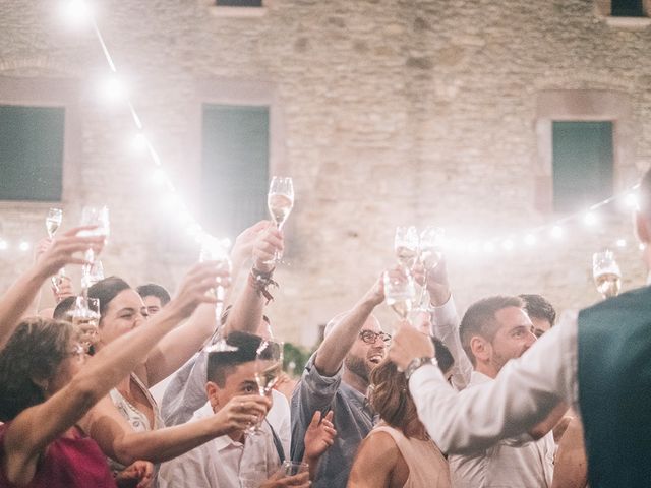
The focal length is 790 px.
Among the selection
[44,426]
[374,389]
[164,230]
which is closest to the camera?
[44,426]

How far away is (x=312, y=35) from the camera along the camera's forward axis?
9398mm

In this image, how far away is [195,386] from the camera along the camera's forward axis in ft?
10.9

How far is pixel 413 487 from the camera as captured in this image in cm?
267

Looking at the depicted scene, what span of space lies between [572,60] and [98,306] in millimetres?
7774

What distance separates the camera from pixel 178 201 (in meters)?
7.74

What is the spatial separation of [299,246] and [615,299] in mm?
7430

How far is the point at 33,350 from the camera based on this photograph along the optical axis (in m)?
2.31

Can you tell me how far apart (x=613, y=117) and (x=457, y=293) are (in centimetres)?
289

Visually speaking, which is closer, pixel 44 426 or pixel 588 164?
pixel 44 426

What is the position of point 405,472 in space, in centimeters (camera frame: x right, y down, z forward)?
(27, 78, 270)

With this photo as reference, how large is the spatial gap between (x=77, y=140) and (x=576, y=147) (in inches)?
237

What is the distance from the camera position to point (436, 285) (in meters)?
3.75

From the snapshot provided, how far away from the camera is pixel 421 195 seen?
9.26 meters

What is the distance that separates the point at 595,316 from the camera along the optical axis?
1819 mm

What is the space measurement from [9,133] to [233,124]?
8.86 feet

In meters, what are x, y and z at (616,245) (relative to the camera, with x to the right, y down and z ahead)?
(3.44, 0.02, 9.35)

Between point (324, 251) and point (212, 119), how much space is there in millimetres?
2169

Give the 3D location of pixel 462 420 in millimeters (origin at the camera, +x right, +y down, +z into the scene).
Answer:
(337, 435, 1951)

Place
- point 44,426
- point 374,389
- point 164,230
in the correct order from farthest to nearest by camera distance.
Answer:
point 164,230 > point 374,389 > point 44,426

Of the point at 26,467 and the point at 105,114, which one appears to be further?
the point at 105,114

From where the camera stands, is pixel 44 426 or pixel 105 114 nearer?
pixel 44 426

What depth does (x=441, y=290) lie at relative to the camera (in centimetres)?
376
